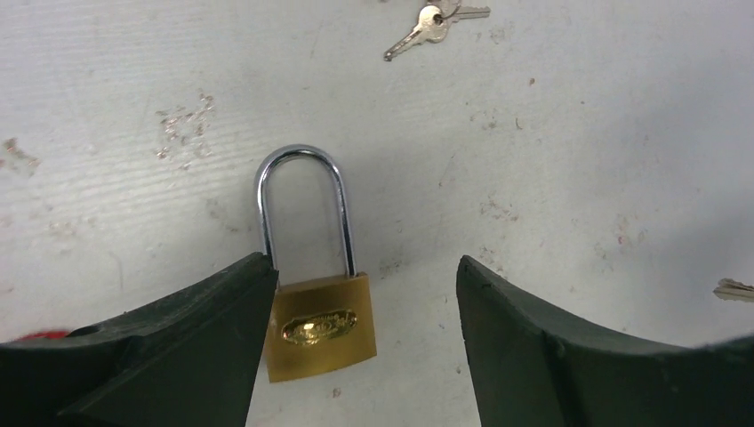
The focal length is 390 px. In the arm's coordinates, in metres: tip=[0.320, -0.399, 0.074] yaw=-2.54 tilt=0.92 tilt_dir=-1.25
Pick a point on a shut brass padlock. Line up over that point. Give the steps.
Shut brass padlock: at (318, 325)
Spot straight below the gripper: (328, 247)
Offset right in the image ≈ -0.008 m
Offset up in the image ≈ -0.037 m
Image right, in the arm's axes = (cos(yaw), sin(yaw)) = (cos(-2.54), sin(-2.54)) = (-0.824, -0.566)
Image up, in the arm's axes = (-sin(yaw), cos(yaw)) = (0.566, -0.824)
Move = offset right × image right + offset up × image up = -0.008 × (-0.824, -0.566) + (-0.037) × (0.566, -0.824) = (-0.014, 0.035) m
Target = tip + move = (0.320, -0.399) + (-0.014, 0.035) = (0.306, -0.364) m
Distance to move = √((-0.014)² + 0.035²) = 0.038 m
Lined up to begin with (within 0.02 m)? 0.038 ≥ 0.02, so no
